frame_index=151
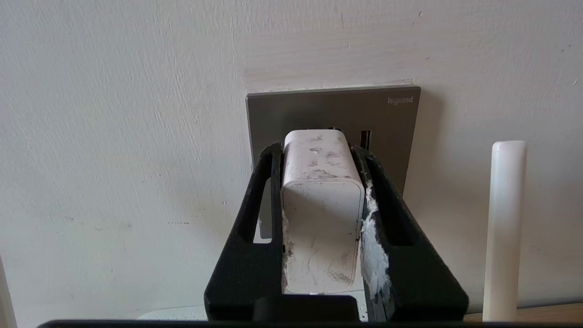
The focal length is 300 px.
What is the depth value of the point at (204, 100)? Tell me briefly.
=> Roughly 146 mm.
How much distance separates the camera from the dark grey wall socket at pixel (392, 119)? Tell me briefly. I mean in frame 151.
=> Depth: 150 mm.
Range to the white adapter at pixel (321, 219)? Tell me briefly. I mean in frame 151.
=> About 99 mm from the camera.
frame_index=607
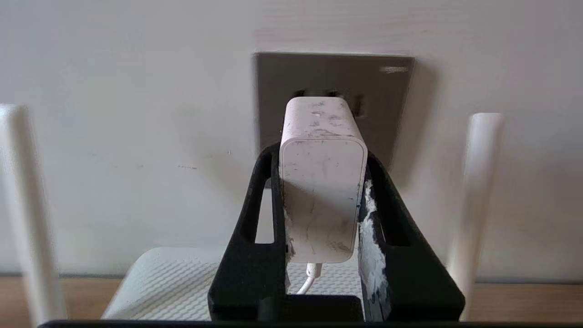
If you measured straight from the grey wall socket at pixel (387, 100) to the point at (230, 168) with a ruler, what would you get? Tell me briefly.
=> That's roughly 108 mm.
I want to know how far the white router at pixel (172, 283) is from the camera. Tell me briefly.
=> 220 mm or so.
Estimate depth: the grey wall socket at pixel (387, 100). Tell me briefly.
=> 167 mm from the camera.
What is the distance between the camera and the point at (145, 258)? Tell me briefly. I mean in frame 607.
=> Somewhere near 237 mm.
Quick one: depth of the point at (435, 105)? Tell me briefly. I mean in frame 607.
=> That's 175 mm.
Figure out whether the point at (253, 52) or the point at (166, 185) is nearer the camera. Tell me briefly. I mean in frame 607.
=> It's the point at (253, 52).
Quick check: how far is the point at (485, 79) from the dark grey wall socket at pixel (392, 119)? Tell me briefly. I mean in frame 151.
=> It comes to 52 mm.
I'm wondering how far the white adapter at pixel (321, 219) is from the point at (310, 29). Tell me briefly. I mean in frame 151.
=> 87 mm
